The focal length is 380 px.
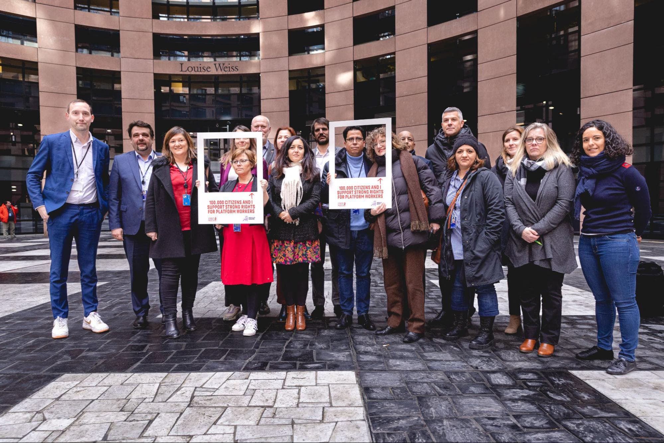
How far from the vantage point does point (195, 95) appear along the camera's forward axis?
23844mm

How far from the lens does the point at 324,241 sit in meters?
4.98

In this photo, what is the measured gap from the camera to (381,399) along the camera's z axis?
9.32 feet

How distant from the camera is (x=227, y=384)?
10.2 feet

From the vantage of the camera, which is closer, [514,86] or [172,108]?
[514,86]

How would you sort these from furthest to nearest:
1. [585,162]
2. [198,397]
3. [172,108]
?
[172,108] → [585,162] → [198,397]

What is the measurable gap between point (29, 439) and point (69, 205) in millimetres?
2818

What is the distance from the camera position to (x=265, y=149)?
5438mm

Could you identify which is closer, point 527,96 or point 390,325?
point 390,325

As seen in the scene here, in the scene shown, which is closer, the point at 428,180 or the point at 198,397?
the point at 198,397

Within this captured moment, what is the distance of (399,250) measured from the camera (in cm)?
435

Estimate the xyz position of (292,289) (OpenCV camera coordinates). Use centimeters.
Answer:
(-47, 81, 458)

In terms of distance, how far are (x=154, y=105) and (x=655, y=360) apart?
25.4 metres

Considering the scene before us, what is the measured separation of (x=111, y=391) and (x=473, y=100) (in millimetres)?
18489

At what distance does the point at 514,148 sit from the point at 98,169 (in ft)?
16.5

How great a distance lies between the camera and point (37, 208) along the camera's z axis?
421 centimetres

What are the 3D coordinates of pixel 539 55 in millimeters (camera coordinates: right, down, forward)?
(8694, -6937, 16078)

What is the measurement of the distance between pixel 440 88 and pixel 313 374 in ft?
60.7

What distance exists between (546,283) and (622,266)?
0.64 m

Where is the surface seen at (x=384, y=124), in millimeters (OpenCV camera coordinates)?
(591, -1097, 4328)

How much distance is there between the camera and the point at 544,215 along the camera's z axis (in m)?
3.75

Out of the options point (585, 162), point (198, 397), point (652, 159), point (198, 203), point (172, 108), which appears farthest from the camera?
point (172, 108)

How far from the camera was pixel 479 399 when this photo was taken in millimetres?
2848
